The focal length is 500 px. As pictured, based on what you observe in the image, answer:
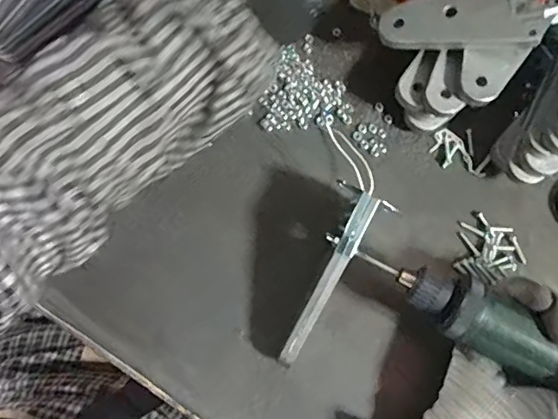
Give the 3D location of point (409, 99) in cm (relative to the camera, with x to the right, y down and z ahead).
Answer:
(9.9, -8.3, 38.5)

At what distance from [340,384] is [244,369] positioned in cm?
7.3

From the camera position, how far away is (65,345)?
510 millimetres

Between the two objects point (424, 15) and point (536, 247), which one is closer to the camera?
point (424, 15)

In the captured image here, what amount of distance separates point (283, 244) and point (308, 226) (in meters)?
0.024

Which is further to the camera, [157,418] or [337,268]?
[157,418]

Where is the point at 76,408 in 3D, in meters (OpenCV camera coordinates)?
(-0.169, 0.166, 0.415)

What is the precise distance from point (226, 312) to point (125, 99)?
0.611ft

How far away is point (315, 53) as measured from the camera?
1.433ft

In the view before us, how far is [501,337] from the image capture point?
12.24 inches

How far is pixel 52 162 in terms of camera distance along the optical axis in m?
0.269

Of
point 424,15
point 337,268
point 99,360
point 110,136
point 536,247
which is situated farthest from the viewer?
point 99,360

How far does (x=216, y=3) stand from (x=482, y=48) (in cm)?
20.0

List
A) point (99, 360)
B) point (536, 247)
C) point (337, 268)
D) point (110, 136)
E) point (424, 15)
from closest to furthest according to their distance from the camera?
point (110, 136)
point (337, 268)
point (424, 15)
point (536, 247)
point (99, 360)

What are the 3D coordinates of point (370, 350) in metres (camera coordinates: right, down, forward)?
(0.070, 0.107, 0.385)

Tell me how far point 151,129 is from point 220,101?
4.8cm

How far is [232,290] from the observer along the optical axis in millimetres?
398

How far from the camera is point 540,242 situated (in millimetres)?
411

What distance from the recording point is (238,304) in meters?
0.393

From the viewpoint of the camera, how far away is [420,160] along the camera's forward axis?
0.420 meters

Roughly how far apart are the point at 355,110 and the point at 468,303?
0.611 feet

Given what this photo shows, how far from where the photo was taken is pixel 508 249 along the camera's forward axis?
1.319 feet

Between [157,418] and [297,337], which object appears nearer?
[297,337]
